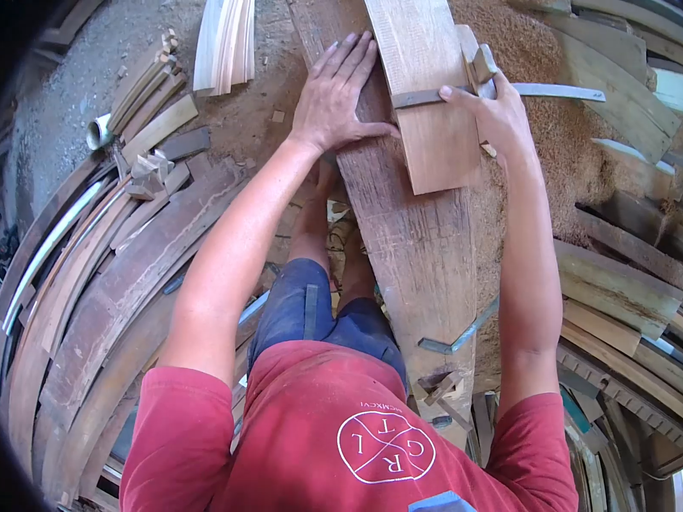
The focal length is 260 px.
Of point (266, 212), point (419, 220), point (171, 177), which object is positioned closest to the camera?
point (266, 212)

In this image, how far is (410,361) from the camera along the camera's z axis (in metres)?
0.63

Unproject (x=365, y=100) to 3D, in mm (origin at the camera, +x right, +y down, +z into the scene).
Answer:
(28, -230, 341)

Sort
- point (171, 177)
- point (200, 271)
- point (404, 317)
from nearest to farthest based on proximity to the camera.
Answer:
point (200, 271), point (404, 317), point (171, 177)

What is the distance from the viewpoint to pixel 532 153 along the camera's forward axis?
8.70 inches

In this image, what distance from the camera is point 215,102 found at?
907mm

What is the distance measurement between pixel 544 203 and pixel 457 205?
185 mm

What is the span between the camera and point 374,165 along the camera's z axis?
393mm

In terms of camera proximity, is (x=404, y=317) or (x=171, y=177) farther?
(x=171, y=177)

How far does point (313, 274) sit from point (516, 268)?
1.473 ft

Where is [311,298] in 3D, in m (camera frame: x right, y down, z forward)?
(-0.064, 0.090, 0.561)

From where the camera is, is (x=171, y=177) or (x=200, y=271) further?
(x=171, y=177)

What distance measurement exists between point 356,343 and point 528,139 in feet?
1.65

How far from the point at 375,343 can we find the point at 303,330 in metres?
0.18

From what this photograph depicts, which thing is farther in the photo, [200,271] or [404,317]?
[404,317]

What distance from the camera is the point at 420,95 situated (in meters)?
0.28

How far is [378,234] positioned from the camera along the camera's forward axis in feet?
1.49

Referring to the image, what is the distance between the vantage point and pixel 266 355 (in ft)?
1.57

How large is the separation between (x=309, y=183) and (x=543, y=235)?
1032 mm

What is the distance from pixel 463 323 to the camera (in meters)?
0.56

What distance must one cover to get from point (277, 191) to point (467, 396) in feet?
2.87

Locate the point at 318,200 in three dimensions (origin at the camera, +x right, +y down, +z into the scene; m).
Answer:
(-0.083, -0.192, 0.903)

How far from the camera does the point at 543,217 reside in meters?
0.23
